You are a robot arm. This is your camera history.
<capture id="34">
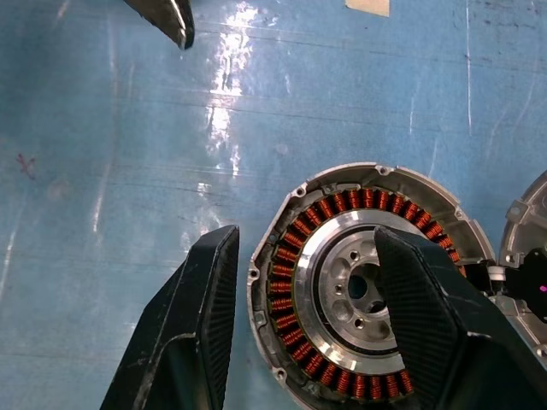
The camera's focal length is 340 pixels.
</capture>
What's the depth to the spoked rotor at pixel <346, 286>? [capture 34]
Looks like 13.3 cm.
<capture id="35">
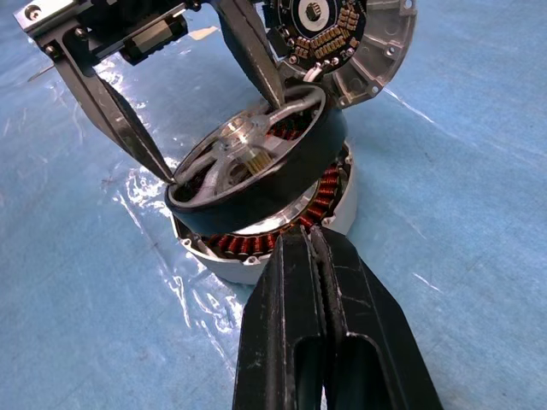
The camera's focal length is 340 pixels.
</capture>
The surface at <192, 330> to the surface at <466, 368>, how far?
Approximately 12.1 cm.
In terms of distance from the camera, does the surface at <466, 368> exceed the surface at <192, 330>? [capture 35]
no
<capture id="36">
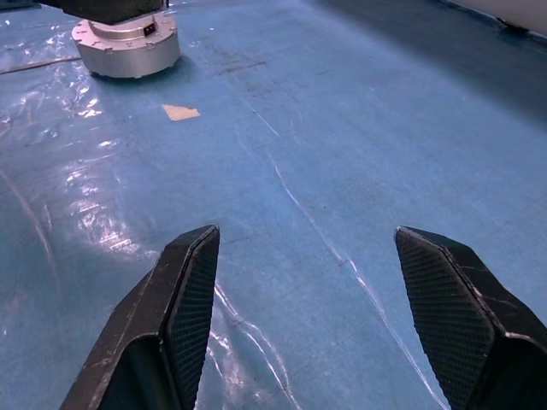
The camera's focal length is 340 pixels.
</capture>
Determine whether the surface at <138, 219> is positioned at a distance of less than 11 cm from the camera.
no
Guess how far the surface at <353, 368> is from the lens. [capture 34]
Looks like 12.6 cm.
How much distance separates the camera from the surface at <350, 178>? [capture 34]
It's 14.3 cm away.
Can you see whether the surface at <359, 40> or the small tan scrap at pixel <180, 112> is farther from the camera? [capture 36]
The more distant is the surface at <359, 40>.
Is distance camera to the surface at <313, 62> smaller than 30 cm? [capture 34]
yes
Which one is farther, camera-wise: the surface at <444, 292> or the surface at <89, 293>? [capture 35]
The surface at <89, 293>, I'd say.
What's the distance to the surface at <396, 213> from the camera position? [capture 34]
Looks like 13.8 cm.
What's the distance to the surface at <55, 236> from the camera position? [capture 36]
Close to 20.2 cm.
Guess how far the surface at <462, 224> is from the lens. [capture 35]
I'd estimate 16.4 cm.
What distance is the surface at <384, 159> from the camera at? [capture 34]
18.3 cm, roughly.
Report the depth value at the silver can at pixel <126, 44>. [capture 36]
The depth is 29.8 cm.
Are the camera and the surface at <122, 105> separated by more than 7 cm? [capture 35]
yes
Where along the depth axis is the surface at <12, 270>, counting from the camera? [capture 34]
15.2 cm from the camera.
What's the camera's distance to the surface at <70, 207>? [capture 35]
Looks like 25.3 cm.
